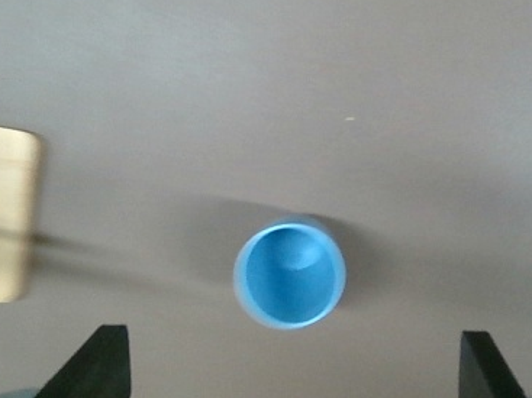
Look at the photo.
<question>Estimate the light-blue cup's real width, not how big it looks in the image. [m] Roughly is fine.</question>
<answer>0.09 m</answer>
<question>From this vantage point, how far off is the light-blue cup in m? Roughly is fine.</question>
<answer>0.51 m</answer>
